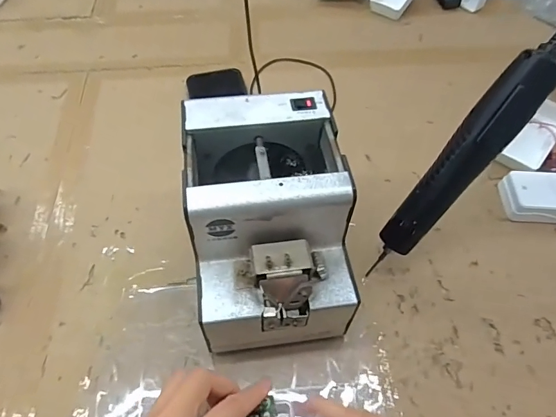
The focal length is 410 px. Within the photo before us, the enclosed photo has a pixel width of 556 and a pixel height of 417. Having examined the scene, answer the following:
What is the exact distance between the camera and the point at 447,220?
0.461m

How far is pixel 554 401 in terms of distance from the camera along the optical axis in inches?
14.08

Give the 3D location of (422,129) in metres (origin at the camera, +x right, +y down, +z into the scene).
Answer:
(0.189, -0.103, 0.546)

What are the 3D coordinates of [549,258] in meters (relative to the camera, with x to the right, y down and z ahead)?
(0.284, 0.053, 0.437)

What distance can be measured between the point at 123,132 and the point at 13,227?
170 mm

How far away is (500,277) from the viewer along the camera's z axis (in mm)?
425

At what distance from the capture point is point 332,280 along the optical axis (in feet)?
1.083

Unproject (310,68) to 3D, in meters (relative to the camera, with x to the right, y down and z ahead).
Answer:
(0.048, -0.205, 0.614)

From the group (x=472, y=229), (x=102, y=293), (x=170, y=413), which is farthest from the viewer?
(x=472, y=229)

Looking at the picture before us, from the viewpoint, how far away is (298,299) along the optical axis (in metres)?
0.318

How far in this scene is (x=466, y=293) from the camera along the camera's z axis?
0.412m

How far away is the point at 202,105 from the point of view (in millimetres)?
353

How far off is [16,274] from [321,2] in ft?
2.018

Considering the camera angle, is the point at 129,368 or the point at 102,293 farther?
the point at 102,293

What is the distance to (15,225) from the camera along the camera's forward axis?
444mm

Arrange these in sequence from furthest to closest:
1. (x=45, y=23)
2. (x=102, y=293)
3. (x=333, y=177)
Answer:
1. (x=45, y=23)
2. (x=102, y=293)
3. (x=333, y=177)

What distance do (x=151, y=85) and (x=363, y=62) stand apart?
0.317 meters

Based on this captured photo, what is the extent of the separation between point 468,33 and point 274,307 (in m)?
0.588

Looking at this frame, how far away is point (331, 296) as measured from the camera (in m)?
0.323

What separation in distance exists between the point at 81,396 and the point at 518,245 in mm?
454

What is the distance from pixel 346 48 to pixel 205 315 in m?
0.510

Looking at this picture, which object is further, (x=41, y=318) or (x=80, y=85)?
(x=80, y=85)

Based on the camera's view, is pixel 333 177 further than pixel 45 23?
No
